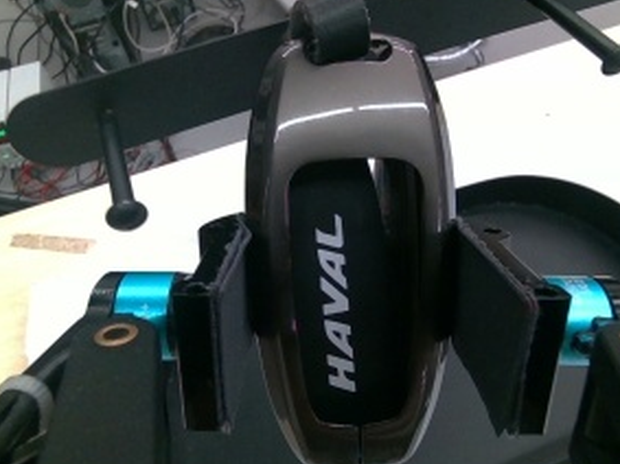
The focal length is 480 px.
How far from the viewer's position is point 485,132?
357 mm

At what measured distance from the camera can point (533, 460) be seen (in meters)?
0.23

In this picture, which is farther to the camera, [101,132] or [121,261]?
[121,261]

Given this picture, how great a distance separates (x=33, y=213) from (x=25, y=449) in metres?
0.36

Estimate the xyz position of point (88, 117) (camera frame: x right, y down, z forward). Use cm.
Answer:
(-6.1, -3.2, 12.9)

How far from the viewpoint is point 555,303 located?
0.218 ft

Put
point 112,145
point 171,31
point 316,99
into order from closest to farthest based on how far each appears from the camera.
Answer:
point 316,99 < point 112,145 < point 171,31

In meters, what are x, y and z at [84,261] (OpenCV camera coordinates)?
(-0.162, 0.021, 0.337)

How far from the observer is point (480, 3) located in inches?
5.64

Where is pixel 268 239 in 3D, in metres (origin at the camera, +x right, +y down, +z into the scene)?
(-0.007, 0.001, 0.080)

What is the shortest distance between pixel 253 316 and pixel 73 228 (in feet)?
1.04

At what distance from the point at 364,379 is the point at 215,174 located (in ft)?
1.00

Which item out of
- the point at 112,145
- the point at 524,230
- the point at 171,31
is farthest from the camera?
the point at 171,31

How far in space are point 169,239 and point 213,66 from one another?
226 mm

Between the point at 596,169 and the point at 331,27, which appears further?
the point at 596,169

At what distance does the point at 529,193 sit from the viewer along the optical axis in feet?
1.00

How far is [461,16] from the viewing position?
0.472 ft

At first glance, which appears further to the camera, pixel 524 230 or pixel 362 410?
pixel 524 230

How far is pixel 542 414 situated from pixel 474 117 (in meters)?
0.34

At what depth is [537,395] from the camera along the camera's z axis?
0.07 meters

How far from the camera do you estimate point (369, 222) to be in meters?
0.08

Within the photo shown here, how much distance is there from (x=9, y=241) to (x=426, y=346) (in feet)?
1.21

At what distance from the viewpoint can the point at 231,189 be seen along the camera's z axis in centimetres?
36.0
